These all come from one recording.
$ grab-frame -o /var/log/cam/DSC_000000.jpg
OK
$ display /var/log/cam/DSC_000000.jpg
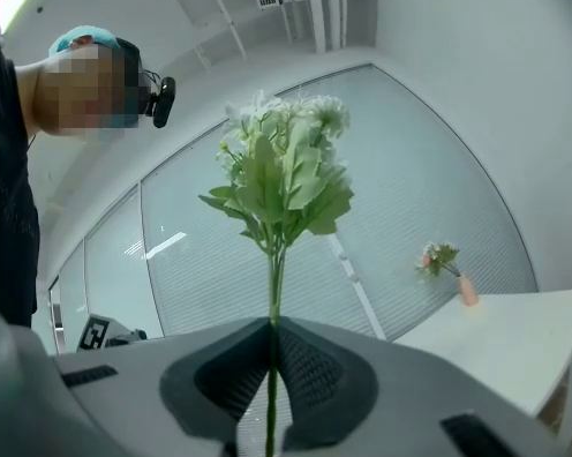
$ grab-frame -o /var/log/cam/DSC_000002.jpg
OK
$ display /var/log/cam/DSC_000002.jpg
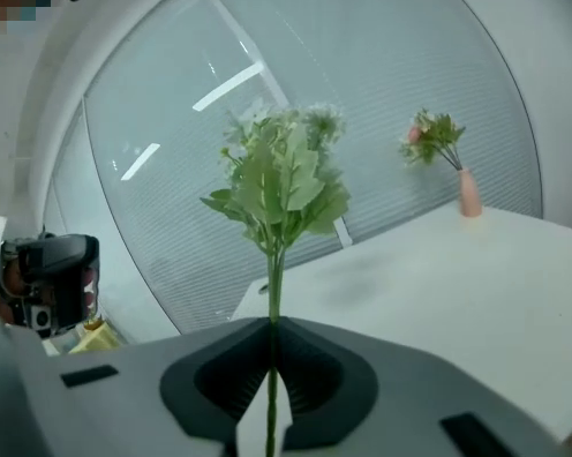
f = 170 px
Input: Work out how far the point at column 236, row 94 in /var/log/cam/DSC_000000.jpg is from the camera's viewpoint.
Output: 112.5 centimeters
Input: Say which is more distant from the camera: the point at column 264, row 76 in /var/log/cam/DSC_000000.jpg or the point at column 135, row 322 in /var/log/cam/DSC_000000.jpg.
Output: the point at column 264, row 76 in /var/log/cam/DSC_000000.jpg
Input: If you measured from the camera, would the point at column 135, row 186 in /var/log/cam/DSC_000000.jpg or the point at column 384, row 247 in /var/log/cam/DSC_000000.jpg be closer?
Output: the point at column 384, row 247 in /var/log/cam/DSC_000000.jpg
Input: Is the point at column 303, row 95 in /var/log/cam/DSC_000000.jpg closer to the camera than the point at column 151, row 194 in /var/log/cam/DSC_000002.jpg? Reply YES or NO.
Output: NO
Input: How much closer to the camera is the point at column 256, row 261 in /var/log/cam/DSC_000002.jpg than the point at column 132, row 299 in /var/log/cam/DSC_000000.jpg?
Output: 17.8 centimeters
